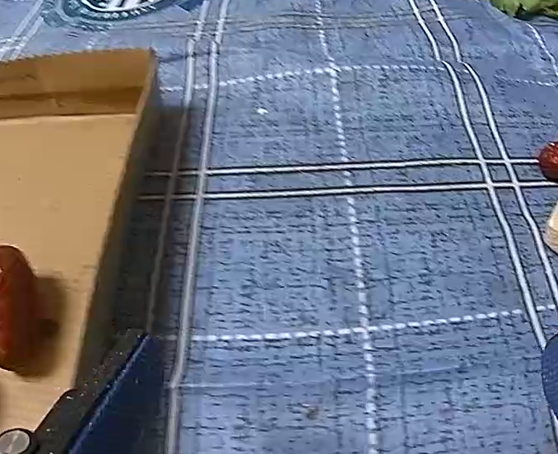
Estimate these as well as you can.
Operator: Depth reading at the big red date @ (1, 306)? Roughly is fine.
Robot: Around 0.16m
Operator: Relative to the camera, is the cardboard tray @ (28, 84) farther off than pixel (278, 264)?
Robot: Yes
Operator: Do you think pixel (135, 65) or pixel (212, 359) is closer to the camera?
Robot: Pixel (212, 359)
